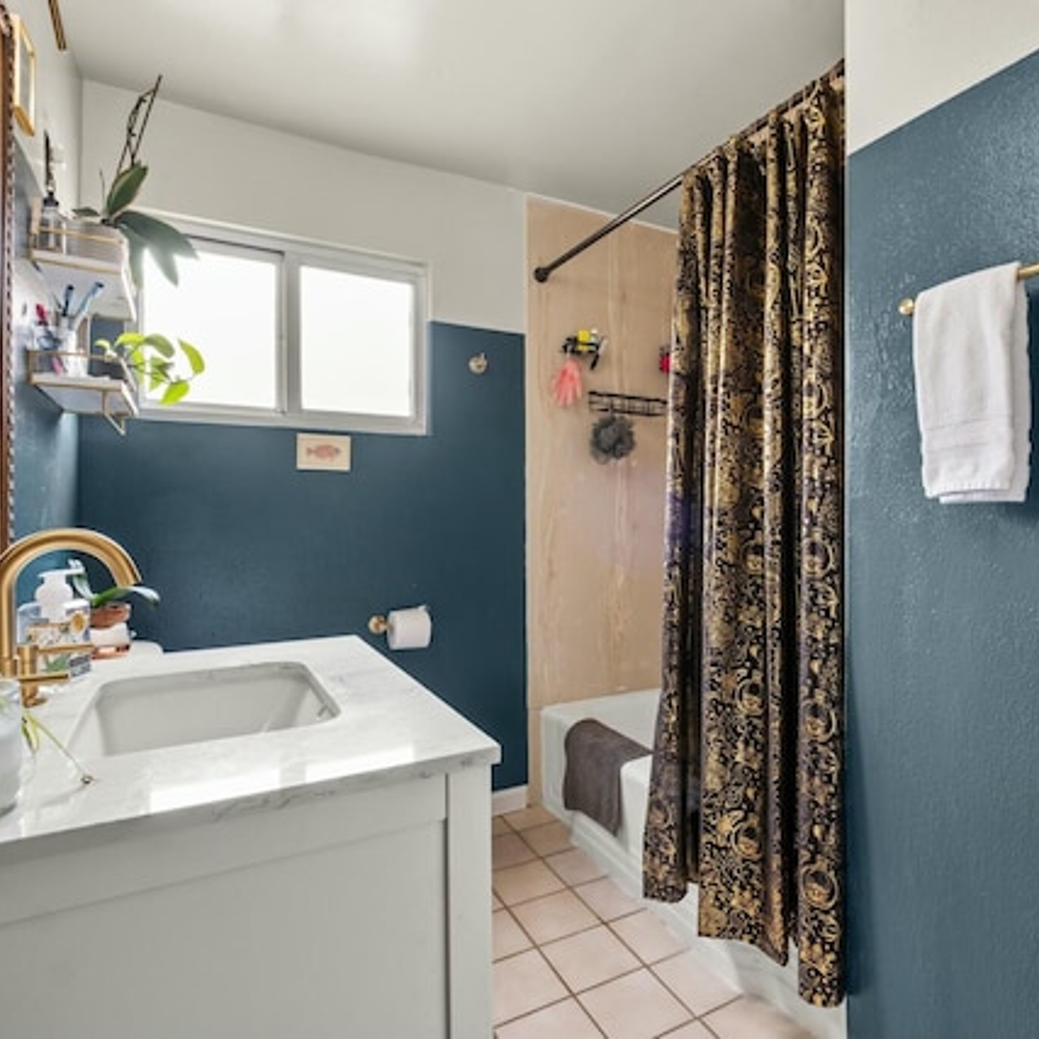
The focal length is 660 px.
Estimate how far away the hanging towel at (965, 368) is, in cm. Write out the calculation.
Endpoints: (971, 273), (977, 501)
Physical size ~ 35.2 cm
Size in pixels = sqrt((977 - 971)**2 + (501 - 273)**2) = 228 px
Depth = focal length * physical size / size in pixels = 660 * 35.2 / 228 = 101.9 cm
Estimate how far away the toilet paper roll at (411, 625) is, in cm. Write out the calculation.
Endpoints: (385, 627), (433, 627)
Physical size ~ 17.0 cm
Size in pixels = 433 - 385 = 48 px
Depth = focal length * physical size / size in pixels = 660 * 17.0 / 48 = 233.8 cm
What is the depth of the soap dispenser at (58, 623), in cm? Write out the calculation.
Endpoints: (54, 569), (54, 675)
Physical size ~ 17.4 cm
Size in pixels = 675 - 569 = 106 px
Depth = focal length * physical size / size in pixels = 660 * 17.4 / 106 = 108.3 cm
